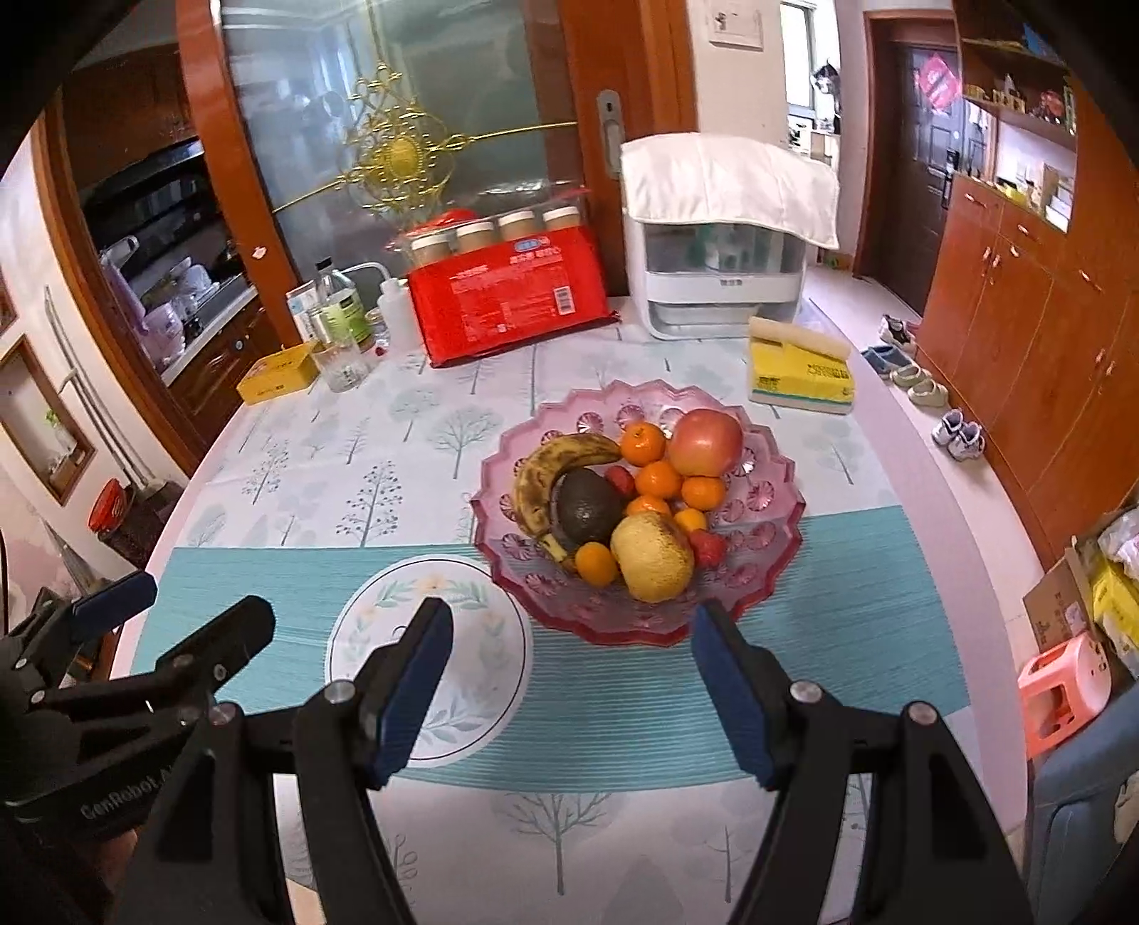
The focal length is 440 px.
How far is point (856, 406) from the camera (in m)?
0.476
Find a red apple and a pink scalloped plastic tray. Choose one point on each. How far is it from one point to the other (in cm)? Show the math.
Red apple: at (705, 445), depth ≈ 35.9 cm
Pink scalloped plastic tray: at (761, 511), depth ≈ 35.0 cm
Offset in the image plane ≈ 7.5 cm
Depth offset = 35.9 − 35.0 = 0.9 cm
Total distance = √(offset in the image plane² + depth offset²) = √(7.5² + 0.9²) = 7.6 cm
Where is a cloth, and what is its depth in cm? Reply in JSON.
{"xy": [685, 178], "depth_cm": 41.4}
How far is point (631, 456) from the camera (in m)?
0.411
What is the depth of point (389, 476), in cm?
49.5
